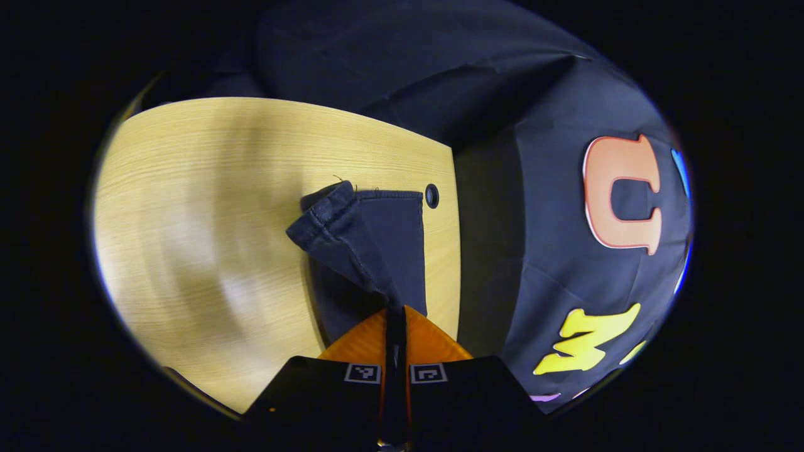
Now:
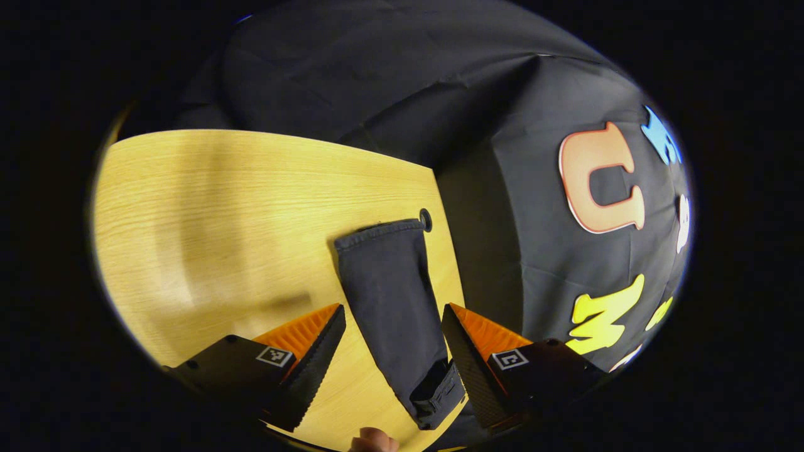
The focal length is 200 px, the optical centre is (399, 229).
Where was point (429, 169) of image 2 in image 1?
[448, 148]
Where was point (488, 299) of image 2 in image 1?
[483, 290]
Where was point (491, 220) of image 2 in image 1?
[501, 209]
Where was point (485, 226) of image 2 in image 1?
[494, 214]
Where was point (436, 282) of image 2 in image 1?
[431, 261]
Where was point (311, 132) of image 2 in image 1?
[336, 100]
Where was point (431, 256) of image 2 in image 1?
[430, 233]
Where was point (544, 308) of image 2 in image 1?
[536, 313]
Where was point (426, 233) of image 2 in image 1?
[428, 208]
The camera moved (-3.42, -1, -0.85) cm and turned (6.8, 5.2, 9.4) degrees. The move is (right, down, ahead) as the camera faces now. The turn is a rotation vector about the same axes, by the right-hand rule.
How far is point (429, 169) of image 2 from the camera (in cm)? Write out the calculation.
Same point in image 1: (448, 148)
Lens distortion: too large to triangulate
Depth ≈ 53.5 cm
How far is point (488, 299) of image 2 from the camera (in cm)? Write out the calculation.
Same point in image 1: (483, 290)
Lens distortion: too large to triangulate
Depth ≈ 48.5 cm
